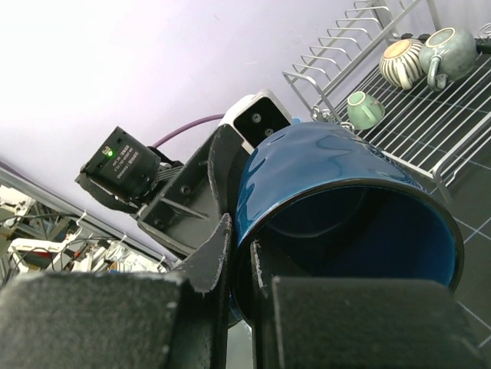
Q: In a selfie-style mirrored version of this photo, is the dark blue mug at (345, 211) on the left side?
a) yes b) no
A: a
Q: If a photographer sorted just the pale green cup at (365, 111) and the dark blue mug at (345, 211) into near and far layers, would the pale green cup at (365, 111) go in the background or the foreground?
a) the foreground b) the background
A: b
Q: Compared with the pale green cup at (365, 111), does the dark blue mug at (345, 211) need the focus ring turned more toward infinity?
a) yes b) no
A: b
